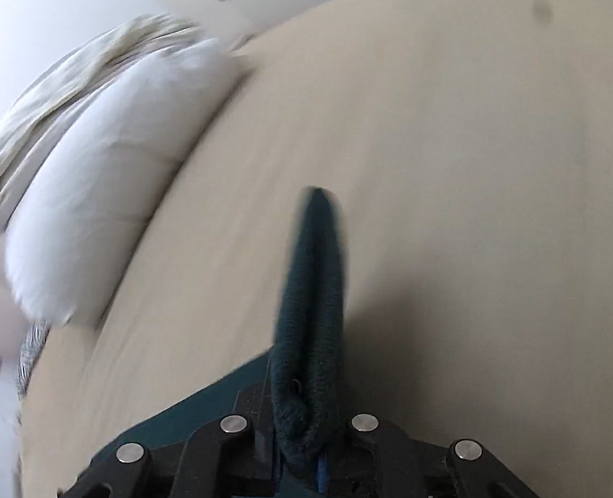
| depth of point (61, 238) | 46.0 centimetres. |
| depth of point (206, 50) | 55.5 centimetres. |
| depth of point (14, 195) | 43.6 centimetres. |
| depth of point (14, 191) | 43.3 centimetres. |
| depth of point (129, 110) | 48.5 centimetres. |
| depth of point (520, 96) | 22.0 centimetres. |
